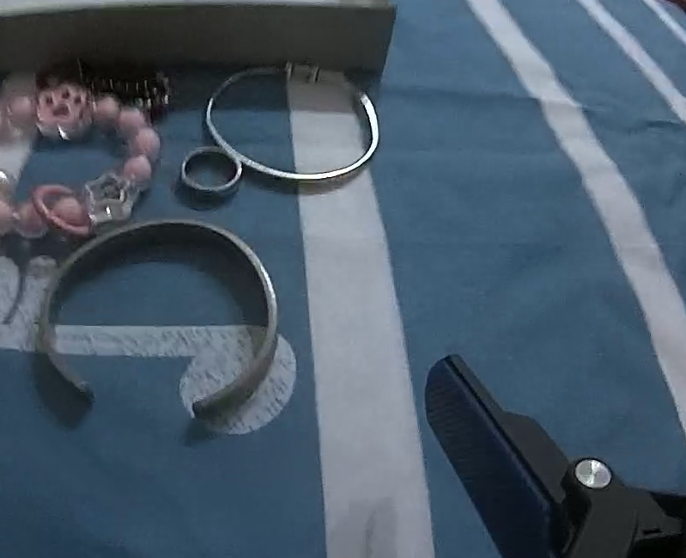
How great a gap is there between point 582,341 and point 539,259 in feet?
0.114

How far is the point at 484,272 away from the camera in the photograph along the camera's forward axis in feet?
0.584

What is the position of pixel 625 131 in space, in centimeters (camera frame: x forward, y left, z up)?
(25.4, -16.1, 7.3)

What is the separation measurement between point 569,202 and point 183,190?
156 mm

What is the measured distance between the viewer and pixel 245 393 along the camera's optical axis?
13.8cm

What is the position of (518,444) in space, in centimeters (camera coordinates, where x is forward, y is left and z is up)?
(8.6, -3.2, -2.9)

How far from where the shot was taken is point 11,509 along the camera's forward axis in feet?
0.343

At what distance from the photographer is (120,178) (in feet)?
0.524

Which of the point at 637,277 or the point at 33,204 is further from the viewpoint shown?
the point at 637,277

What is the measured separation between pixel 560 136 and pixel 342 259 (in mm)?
140

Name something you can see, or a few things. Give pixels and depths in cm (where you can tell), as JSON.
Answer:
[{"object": "thin silver bangle", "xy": [294, 127]}, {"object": "grey open cuff", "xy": [160, 316], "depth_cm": 14.5}, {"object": "small ring", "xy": [209, 174]}, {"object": "chunky pink bead bracelet", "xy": [45, 174]}, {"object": "empty grey tray", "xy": [83, 58], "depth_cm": 19.7}]

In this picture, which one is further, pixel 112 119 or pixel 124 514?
pixel 112 119

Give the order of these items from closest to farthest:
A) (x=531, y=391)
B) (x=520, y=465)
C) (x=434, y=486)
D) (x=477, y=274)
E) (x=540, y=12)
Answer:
(x=520, y=465), (x=434, y=486), (x=531, y=391), (x=477, y=274), (x=540, y=12)

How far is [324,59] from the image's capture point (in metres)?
0.226

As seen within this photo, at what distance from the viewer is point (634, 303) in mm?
183

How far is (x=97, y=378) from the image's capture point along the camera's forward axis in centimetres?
13.1

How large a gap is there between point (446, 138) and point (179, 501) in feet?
0.562

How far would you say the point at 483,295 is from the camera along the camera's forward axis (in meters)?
0.173
